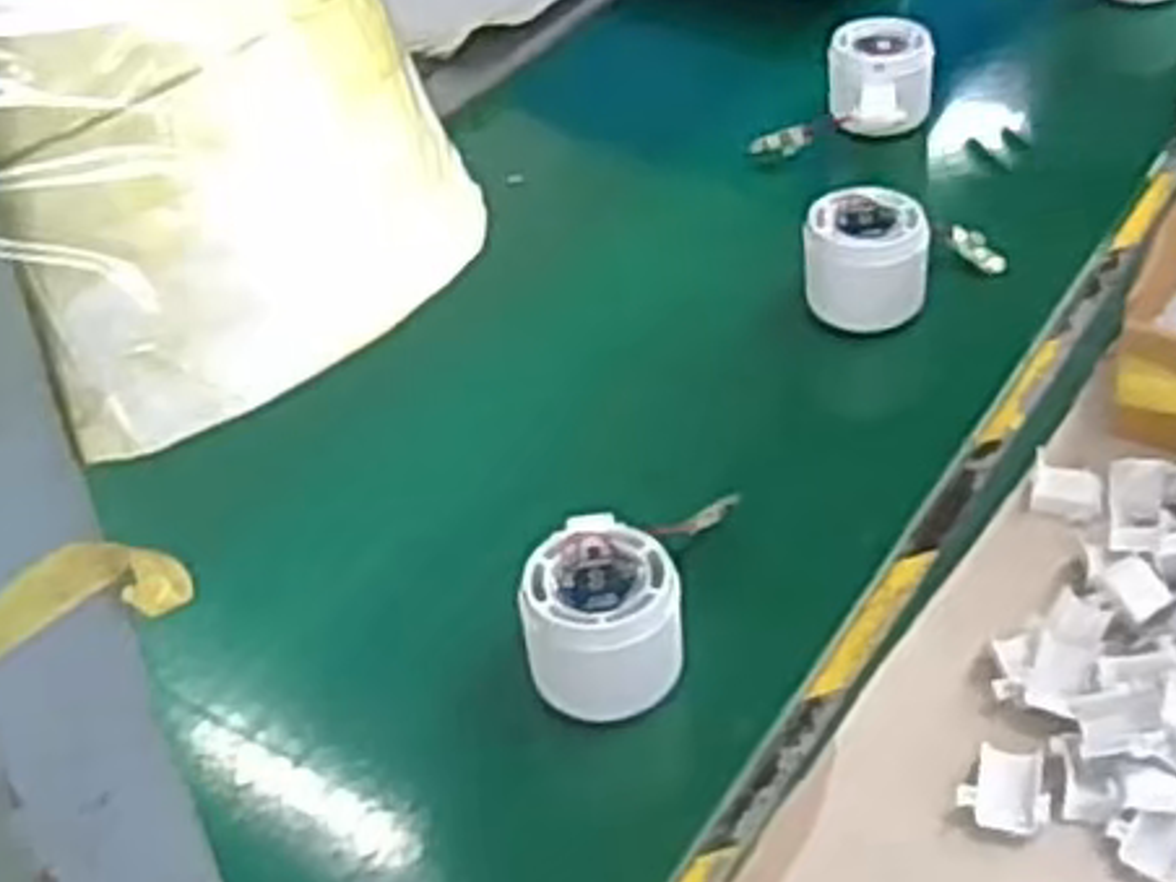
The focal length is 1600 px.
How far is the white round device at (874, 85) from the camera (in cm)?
93.8
